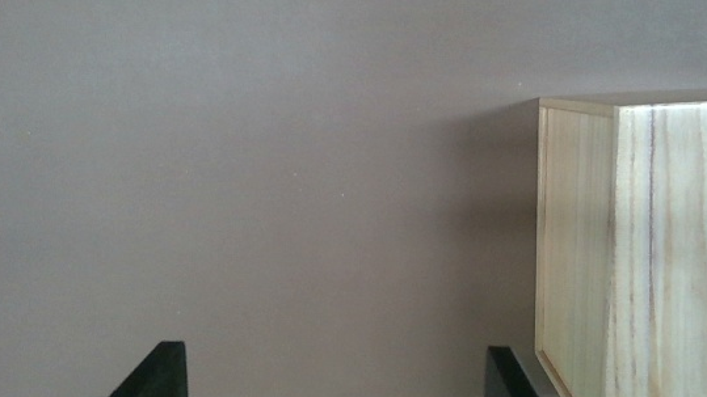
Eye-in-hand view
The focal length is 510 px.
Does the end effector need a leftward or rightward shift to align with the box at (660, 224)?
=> Right
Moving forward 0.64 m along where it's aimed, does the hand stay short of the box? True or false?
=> False
